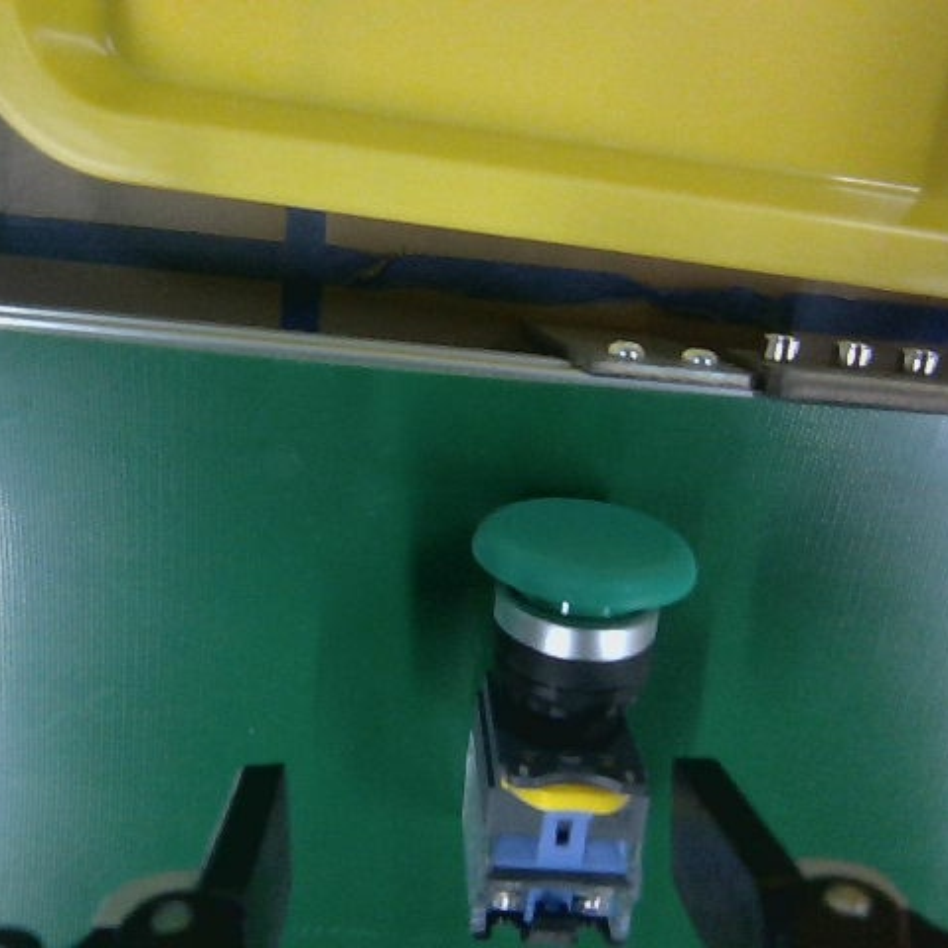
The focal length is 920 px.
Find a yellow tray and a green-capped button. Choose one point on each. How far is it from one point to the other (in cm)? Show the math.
Yellow tray: pixel (828, 139), depth ≈ 22.5 cm
Green-capped button: pixel (583, 557), depth ≈ 16.7 cm
Gap across the image ≈ 12.1 cm
Depth gap = 22.5 − 16.7 = 5.8 cm
Straight-line distance = √(gap across the image² + depth gap²) = √(12.1² + 5.8²) = 13.4 cm
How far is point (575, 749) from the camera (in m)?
0.17
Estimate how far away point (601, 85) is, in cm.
22.1
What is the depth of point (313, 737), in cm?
19.6
